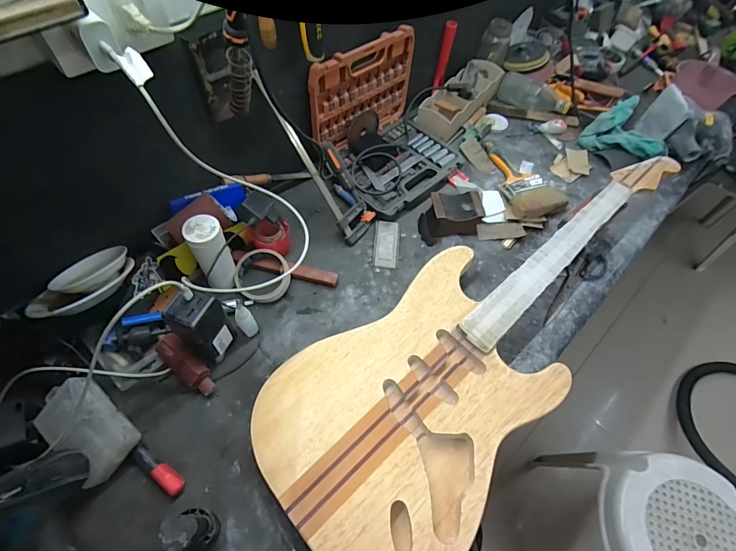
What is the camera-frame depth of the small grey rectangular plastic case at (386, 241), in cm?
70.5
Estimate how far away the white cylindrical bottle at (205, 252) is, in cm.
57.6
